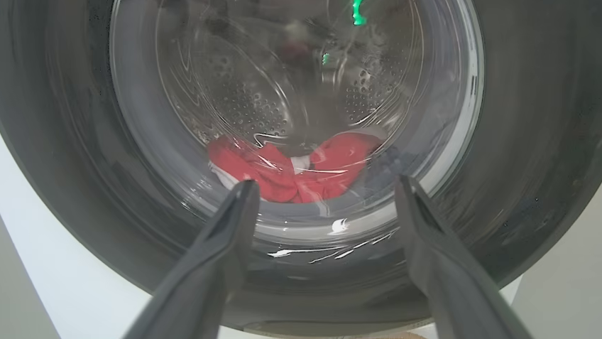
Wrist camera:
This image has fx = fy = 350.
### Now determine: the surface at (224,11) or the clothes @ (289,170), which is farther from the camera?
When the surface at (224,11) and the clothes @ (289,170) are compared by camera distance, the farther is the clothes @ (289,170).

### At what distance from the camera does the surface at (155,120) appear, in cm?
In camera coordinates, the surface at (155,120) has a depth of 34.3 cm.

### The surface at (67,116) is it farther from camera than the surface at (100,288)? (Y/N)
N

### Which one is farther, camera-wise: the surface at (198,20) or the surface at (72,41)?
Between the surface at (198,20) and the surface at (72,41), the more distant from the lens is the surface at (198,20).

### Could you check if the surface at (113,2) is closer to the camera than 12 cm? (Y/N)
N

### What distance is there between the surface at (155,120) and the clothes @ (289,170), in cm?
The distance of the surface at (155,120) from the clothes @ (289,170) is about 14.6 cm.

